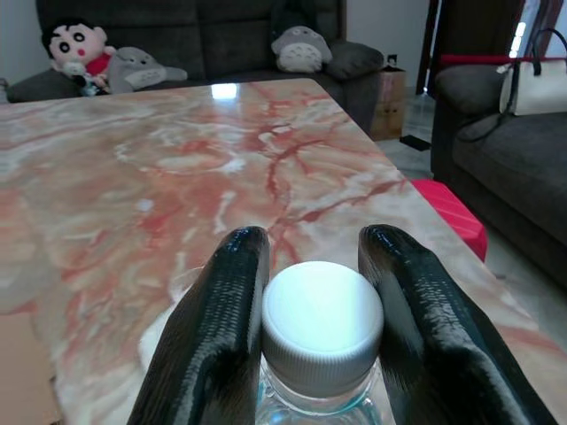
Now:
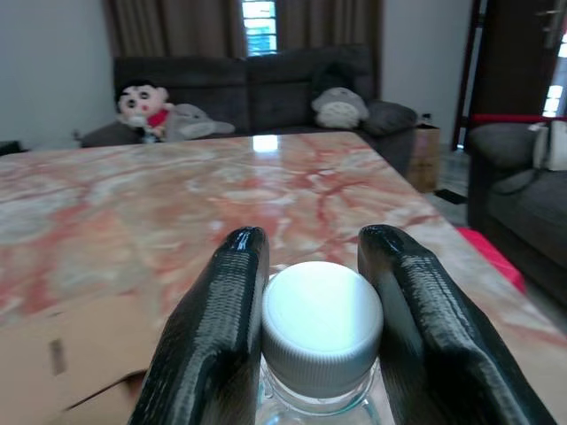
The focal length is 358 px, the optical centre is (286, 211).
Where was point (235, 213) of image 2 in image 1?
[170, 187]
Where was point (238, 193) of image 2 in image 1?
[176, 160]
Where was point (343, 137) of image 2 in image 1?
[301, 85]
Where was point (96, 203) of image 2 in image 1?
[2, 179]
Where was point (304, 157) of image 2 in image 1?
[256, 111]
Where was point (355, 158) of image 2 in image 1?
[313, 111]
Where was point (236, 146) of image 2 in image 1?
[179, 99]
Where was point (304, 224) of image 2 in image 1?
[251, 198]
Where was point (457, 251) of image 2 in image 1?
[426, 226]
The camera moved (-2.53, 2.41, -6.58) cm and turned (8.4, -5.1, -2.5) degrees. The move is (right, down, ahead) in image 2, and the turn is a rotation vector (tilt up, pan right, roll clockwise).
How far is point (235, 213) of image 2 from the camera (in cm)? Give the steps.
In image 1: (170, 187)
Lens distortion: small
Corrected for the turn = (170, 187) rotated by (-8.4, 5.1, 2.5) degrees = (204, 235)
Parallax in x = 204 - 235 = -31 px
Pixels from centre = 204 - 286 = -82 px
Depth = (focal length * move right - pixels from centre * move ahead) / parallax = (358 * (-2.53) - (-82) * (-6.58)) / (-31) = (-905.74 - 539.56) / (-31) = -1445.3 / (-31) = 46.6 cm
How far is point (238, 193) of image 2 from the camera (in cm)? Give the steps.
In image 1: (176, 160)
Lens distortion: small
Corrected for the turn = (176, 160) rotated by (-8.4, 5.1, 2.5) degrees = (212, 209)
Parallax in x = 212 - 238 = -26 px
Pixels from centre = 212 - 286 = -74 px
Depth = (focal length * move right - pixels from centre * move ahead) / parallax = (358 * (-2.53) - (-74) * (-6.58)) / (-26) = (-905.74 - 486.92) / (-26) = -1392.66 / (-26) = 53.6 cm
